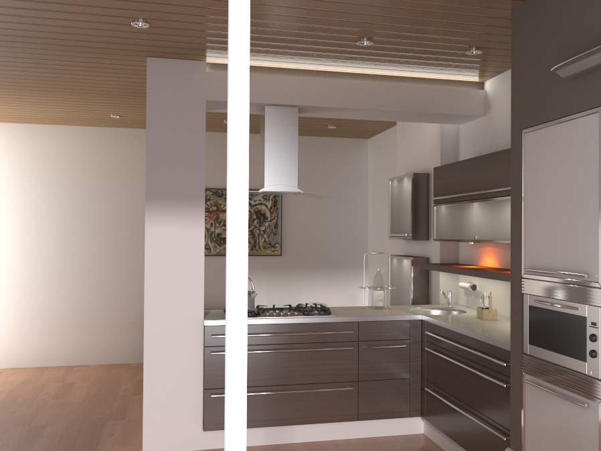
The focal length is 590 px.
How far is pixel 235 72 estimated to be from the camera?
2.57 feet

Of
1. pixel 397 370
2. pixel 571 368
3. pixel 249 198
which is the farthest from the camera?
pixel 249 198

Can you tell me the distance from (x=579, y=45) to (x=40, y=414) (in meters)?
4.74

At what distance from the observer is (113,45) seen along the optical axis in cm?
384

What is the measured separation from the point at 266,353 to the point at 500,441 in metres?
1.64

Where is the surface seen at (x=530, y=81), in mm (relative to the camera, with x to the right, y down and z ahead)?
(1163, -728, 2974)

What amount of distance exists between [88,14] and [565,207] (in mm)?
2685

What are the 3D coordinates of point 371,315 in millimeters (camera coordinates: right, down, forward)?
(525, 661, 4360)

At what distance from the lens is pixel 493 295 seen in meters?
4.46

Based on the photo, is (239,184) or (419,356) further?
(419,356)

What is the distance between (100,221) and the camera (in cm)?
683

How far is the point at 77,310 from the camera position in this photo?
22.2 feet

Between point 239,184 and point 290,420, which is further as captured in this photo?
point 290,420

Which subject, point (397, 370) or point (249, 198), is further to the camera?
point (249, 198)

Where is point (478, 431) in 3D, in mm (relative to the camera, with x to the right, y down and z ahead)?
(1068, 1235, 3542)

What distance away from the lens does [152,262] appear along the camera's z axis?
408 centimetres

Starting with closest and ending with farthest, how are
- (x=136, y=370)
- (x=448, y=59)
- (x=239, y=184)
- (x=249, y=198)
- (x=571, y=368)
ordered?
1. (x=239, y=184)
2. (x=571, y=368)
3. (x=448, y=59)
4. (x=136, y=370)
5. (x=249, y=198)

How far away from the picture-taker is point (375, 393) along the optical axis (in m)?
4.31

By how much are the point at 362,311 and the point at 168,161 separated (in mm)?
1824

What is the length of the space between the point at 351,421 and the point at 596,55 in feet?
9.90

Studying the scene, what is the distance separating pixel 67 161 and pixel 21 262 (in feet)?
4.01

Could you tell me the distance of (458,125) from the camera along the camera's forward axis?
5045 mm

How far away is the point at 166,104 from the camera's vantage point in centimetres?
411
